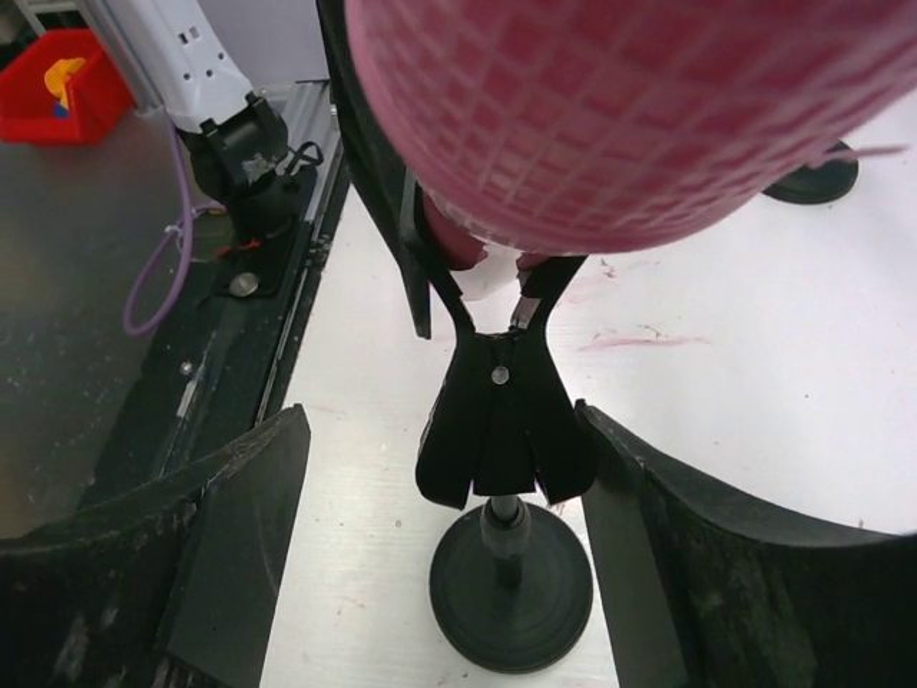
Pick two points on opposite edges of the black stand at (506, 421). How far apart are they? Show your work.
Actual size ≈ 3.4 cm
Edges: (427, 426), (574, 417)
Size in the image = √((574 − 427)² + (426 − 417)²) = 147 px
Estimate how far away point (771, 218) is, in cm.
55.0
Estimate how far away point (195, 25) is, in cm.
43.7
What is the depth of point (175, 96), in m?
0.458
